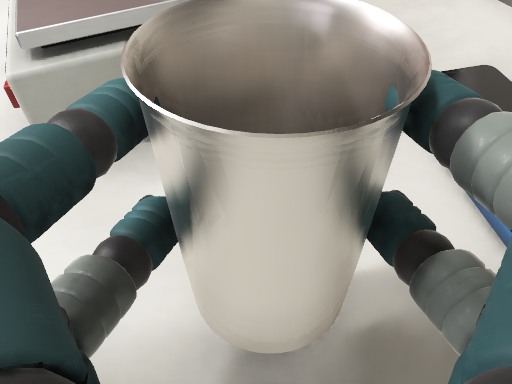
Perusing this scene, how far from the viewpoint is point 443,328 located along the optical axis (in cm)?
10.4

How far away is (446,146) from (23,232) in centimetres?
8.3

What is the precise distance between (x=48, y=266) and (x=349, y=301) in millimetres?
146

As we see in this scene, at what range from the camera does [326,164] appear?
8.5 cm

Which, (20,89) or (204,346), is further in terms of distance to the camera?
(20,89)

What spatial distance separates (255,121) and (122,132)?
0.06m

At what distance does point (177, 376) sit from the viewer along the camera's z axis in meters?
0.18

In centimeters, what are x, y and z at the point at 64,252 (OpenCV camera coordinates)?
(-9.7, 3.1, 23.1)

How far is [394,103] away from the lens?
110 millimetres

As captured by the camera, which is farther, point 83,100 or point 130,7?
point 130,7

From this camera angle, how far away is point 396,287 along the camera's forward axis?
204mm

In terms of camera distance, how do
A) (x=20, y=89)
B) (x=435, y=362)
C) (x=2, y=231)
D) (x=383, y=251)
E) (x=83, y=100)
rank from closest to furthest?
(x=2, y=231), (x=83, y=100), (x=383, y=251), (x=435, y=362), (x=20, y=89)

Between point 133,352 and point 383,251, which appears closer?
point 383,251

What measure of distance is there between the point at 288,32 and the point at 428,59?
0.05 meters

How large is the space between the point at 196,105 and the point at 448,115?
0.227ft

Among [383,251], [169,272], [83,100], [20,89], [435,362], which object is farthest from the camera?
[20,89]

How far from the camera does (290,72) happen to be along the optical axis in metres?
0.14

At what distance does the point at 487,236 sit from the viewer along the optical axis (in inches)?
8.70

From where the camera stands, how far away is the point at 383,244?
124 mm

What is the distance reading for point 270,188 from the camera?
0.289ft

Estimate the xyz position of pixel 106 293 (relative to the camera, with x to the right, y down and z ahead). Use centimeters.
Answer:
(-3.5, 2.4, 10.7)

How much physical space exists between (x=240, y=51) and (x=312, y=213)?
6.0 centimetres

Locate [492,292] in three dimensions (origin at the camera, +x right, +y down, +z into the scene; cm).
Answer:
(3.2, 1.3, 6.1)
